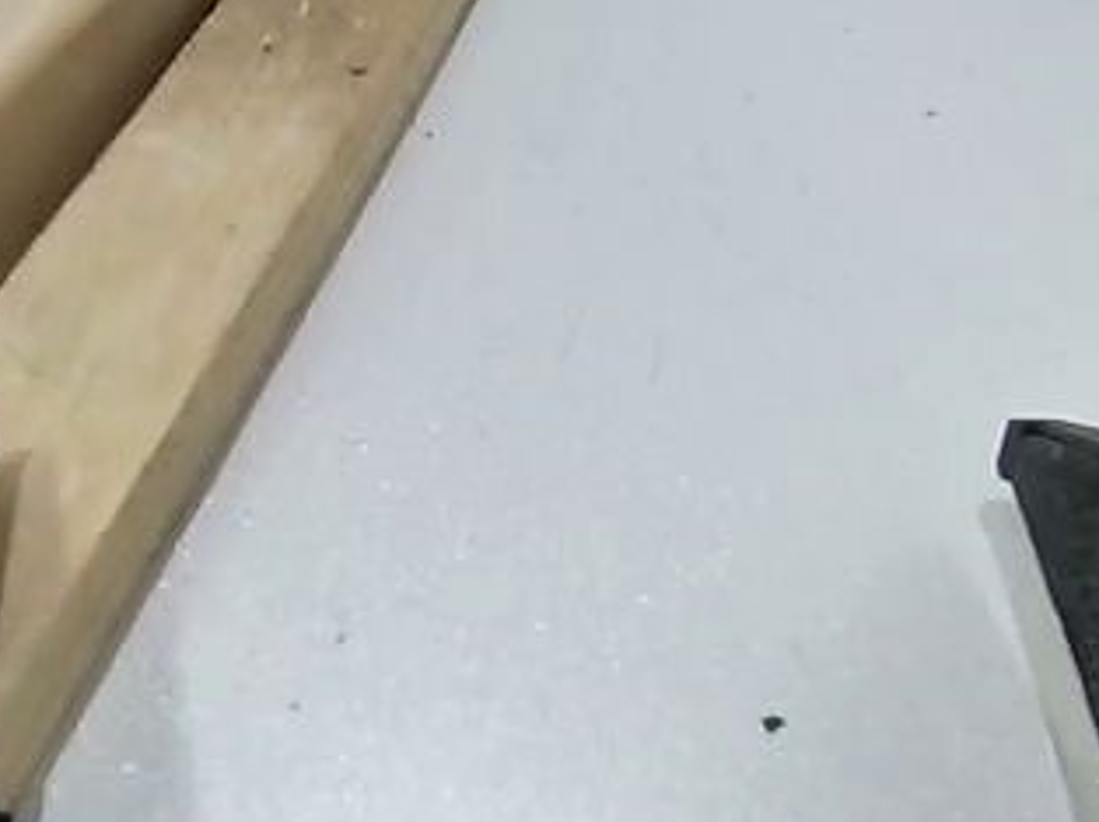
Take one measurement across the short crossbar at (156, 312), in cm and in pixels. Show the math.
True span ~ 2.8 cm
Edges: (34, 245), (266, 374)
Span in the image = sqrt((266 - 34)**2 + (374 - 245)**2) = 265 px
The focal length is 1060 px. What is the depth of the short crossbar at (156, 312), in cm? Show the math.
Depth = focal length * true span / span in the image = 1060 * 2.8 / 265 = 11.2 cm
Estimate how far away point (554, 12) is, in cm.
14.3
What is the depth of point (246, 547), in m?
0.11
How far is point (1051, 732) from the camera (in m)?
0.09
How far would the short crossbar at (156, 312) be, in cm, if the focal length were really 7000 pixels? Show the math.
Depth = focal length * true span / span in the image = 7000 * 2.8 / 265 = 74.0 cm
